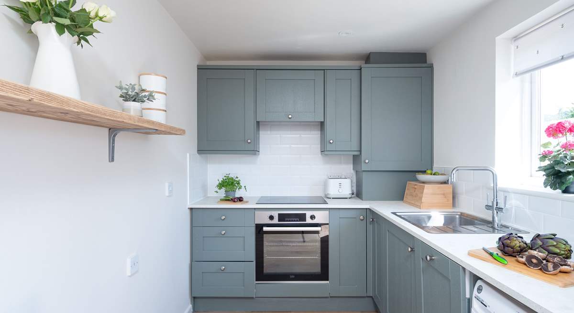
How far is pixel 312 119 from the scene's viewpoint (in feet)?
9.54

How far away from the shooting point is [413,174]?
290cm

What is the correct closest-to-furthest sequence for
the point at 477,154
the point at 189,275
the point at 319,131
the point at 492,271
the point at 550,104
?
the point at 492,271
the point at 550,104
the point at 477,154
the point at 189,275
the point at 319,131

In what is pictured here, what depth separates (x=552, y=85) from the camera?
1.76 m

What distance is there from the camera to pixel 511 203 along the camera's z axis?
71.9 inches

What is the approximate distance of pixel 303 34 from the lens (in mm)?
2512

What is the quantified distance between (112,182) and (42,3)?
822mm

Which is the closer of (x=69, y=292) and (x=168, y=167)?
(x=69, y=292)

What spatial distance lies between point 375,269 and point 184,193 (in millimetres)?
1776

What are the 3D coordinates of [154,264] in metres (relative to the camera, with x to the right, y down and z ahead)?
(-0.86, 0.70, 1.93)

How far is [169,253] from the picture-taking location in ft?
7.15

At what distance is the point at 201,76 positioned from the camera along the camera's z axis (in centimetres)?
288

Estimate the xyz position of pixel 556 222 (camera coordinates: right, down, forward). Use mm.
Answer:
(1368, 337, 1512)

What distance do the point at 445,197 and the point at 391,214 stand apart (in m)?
0.52

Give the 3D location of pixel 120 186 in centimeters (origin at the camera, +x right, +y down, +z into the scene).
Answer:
(-85, 15, 153)

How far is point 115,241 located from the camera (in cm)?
149

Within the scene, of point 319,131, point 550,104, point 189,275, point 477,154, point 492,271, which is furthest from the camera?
point 319,131

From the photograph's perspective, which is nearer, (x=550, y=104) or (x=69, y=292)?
(x=69, y=292)

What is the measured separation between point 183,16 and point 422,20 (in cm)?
178

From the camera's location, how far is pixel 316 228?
104 inches

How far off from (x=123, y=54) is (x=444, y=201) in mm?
2428

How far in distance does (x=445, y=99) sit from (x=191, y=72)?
7.44ft

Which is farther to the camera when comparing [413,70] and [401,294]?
[413,70]
